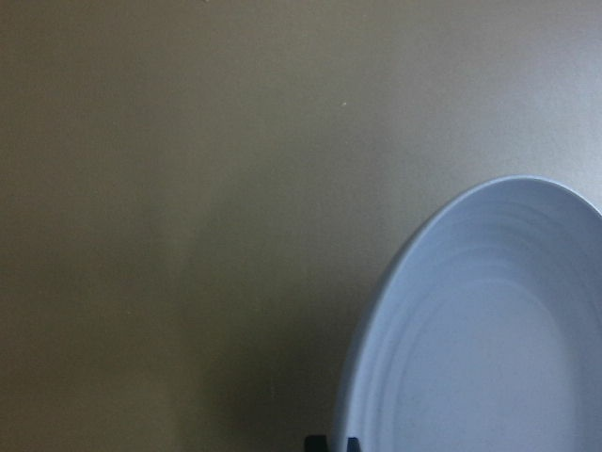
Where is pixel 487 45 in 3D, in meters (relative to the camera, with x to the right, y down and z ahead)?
(0.138, -0.135, 0.323)

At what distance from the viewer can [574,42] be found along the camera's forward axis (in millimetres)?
376

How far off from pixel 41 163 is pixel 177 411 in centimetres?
12.4

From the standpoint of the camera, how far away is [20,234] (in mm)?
179

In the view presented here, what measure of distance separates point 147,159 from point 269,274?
0.082m

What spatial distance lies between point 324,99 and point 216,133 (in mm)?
69

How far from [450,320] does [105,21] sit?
21.0 cm

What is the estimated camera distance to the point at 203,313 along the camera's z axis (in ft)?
0.686

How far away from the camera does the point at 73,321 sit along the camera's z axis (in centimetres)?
18.5

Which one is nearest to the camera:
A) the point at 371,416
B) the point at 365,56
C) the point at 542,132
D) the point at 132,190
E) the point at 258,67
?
the point at 371,416

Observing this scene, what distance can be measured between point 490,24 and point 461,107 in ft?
0.260

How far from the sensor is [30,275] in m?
0.179

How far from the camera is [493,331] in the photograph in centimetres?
21.1

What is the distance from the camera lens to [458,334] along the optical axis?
0.662 feet

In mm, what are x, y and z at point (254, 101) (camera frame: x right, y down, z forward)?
(-25, -68, 232)

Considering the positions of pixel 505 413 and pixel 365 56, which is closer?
pixel 505 413

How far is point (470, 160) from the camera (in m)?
0.303

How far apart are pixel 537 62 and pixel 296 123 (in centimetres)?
23.1

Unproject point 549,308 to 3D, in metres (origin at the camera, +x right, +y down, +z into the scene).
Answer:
(0.129, 0.041, 0.227)

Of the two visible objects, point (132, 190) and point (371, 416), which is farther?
point (132, 190)

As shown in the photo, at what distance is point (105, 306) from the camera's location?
0.191 m

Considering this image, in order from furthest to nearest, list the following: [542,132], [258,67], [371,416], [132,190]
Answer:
[542,132], [258,67], [132,190], [371,416]
